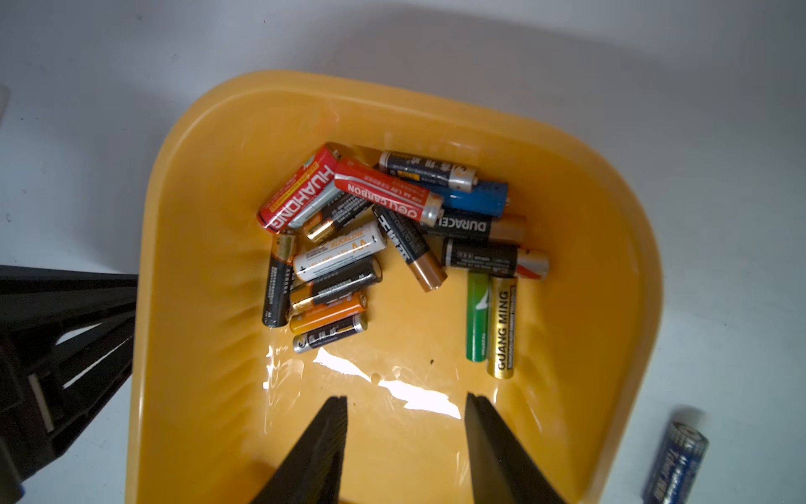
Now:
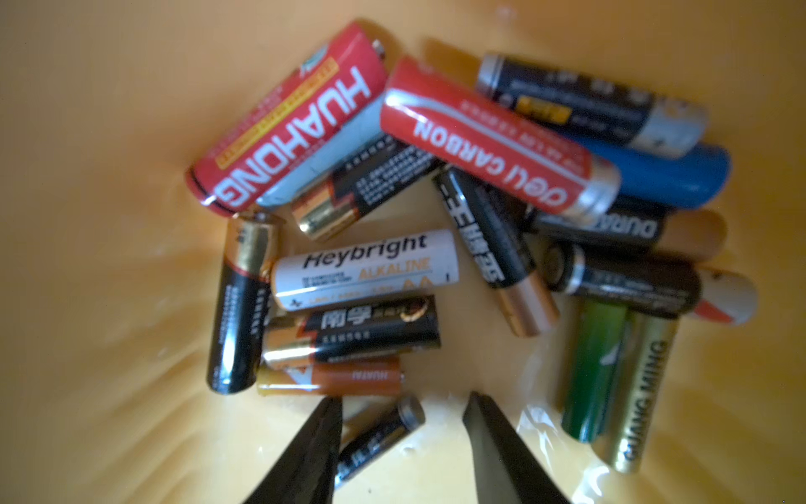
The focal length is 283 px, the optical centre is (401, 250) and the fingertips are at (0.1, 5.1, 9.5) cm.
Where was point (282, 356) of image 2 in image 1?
[299, 303]
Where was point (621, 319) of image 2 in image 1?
[486, 281]
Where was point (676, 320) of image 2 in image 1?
[513, 280]
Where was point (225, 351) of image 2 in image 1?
[271, 302]
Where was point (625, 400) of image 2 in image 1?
[493, 330]
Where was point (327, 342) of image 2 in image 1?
[320, 293]
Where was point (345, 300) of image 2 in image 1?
[329, 270]
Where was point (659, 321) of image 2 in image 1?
[500, 279]
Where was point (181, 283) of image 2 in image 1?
[251, 266]
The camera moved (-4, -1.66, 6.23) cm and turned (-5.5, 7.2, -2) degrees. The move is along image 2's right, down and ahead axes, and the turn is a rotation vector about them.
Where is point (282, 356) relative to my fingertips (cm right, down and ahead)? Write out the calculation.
Match in image 1: (299, 303)
Lens distortion: small
Without the rotation = (299, 303) rotated by (5.5, -7.2, 2) degrees = (257, 273)
Parallax in y = 273 − 356 = -83 px
Pixels from centre = 273 − 250 = 23 px
Depth = (focal length × move down − pixels from centre × move ahead) / parallax = (283 × (-1.66) − 23 × 6.23) / (-83) = (-469.78 − 143.29) / (-83) = -613.07 / (-83) = 7.4 cm
Right of the camera ≈ -3.1 cm
Down from the camera ≈ 2.6 cm
From the fingertips = (right, down, depth) − fingertips = (-3.1, 2.6, 7.4) − (0.1, 5.1, 9.5) = (-3.2, -2.5, -2.1) cm
Between the fingers? no
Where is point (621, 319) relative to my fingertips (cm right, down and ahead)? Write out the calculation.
Match in image 1: (486, 281)
Lens distortion: small
Without the rotation = (486, 281) rotated by (5.5, -7.2, 2) degrees = (447, 255)
Parallax in x = 447 − 621 = -174 px
Pixels from centre = 447 − 401 = 46 px
Depth = (focal length × move right − pixels from centre × move ahead) / parallax = (283 × (-4) − 46 × 6.23) / (-174) = (-1132 − 286.58) / (-174) = -1418.58 / (-174) = 8.2 cm
Right of the camera = (x − centre x) × depth / focal length = (621 − 401) × 8.2 / 283 = 6.4 cm
Down from the camera = (y − centre y) × depth / focal length = (319 − 250) × 8.2 / 283 = 2.0 cm
From the fingertips = (right, down, depth) − fingertips = (6.4, 2.0, 8.2) − (0.1, 5.1, 9.5) = (6.3, -3.1, -1.3) cm
Between the fingers? no
